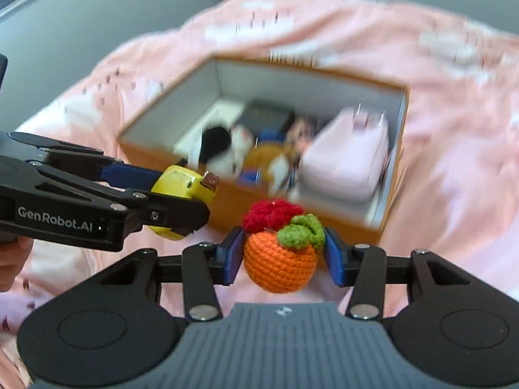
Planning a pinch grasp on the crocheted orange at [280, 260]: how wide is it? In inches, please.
Best guess: 1.4 in.
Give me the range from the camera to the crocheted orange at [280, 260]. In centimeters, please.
About 12.1 cm from the camera.
